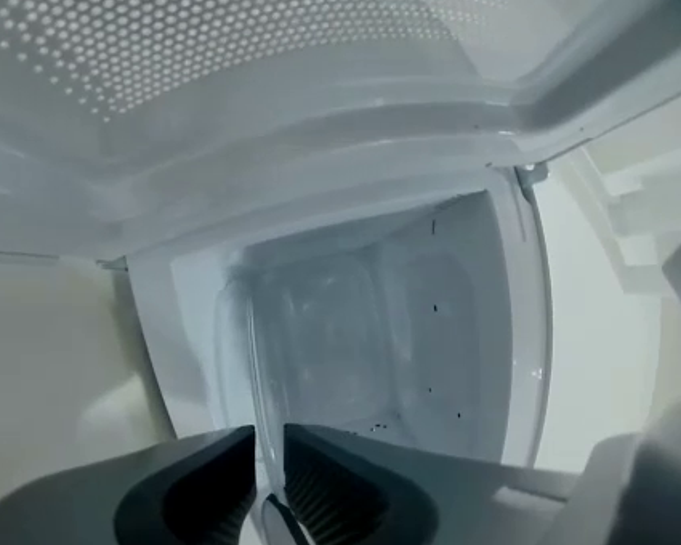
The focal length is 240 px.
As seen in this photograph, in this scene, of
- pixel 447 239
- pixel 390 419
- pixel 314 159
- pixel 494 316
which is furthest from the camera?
pixel 390 419

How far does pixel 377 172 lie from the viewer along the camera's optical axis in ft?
0.31

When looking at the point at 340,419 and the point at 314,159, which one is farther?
the point at 340,419

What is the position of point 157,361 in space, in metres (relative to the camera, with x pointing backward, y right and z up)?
(-0.097, -0.095, -0.045)

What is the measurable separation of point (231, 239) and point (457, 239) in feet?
0.47

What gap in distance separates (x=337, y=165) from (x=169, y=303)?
0.327ft

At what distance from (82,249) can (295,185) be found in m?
0.09

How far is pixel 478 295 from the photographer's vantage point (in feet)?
0.52

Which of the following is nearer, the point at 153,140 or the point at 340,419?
the point at 153,140

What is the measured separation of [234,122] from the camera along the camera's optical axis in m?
0.06

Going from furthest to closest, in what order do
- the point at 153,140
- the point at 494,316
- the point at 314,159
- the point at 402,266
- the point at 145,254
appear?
the point at 402,266 > the point at 494,316 > the point at 145,254 > the point at 314,159 > the point at 153,140

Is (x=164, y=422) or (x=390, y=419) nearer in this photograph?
(x=164, y=422)

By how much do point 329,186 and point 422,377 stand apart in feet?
0.93

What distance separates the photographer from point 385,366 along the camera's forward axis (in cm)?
37.8

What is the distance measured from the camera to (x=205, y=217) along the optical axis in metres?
0.09

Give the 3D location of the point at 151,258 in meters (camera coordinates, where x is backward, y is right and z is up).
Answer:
(-0.098, -0.093, 0.010)

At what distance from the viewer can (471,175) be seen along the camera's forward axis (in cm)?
12.1

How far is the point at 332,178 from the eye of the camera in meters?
0.09

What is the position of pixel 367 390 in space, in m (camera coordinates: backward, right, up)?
(-0.376, 0.052, -0.191)

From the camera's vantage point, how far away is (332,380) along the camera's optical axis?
1.222 feet

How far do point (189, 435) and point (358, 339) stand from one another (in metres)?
0.30

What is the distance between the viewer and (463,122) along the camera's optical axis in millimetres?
76

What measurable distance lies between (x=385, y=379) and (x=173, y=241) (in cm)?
37.2
